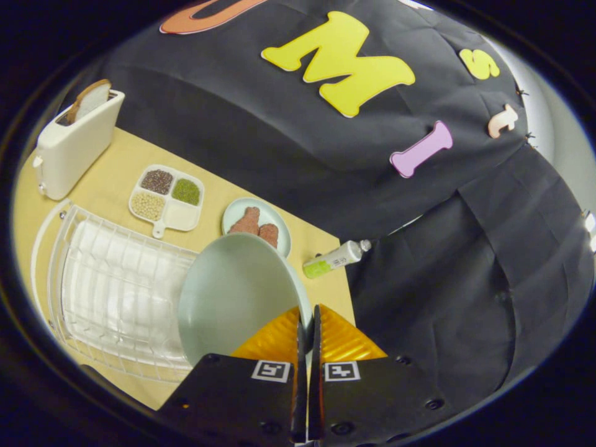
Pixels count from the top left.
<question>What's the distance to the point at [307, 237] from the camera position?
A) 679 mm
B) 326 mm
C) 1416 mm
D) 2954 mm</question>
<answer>A</answer>
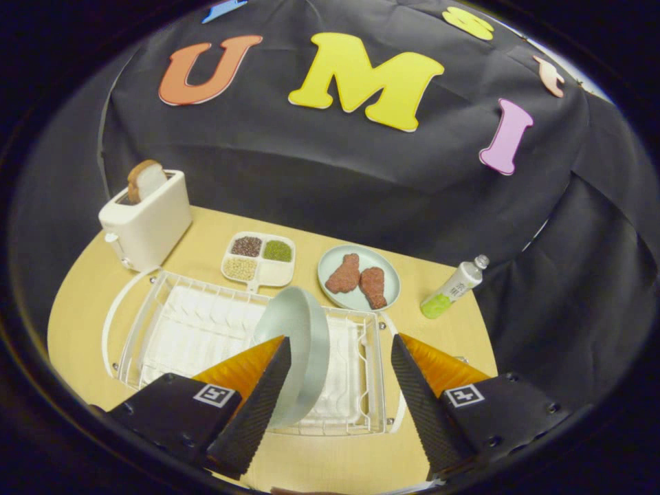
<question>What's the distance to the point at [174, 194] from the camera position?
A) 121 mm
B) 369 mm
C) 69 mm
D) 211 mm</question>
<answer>B</answer>
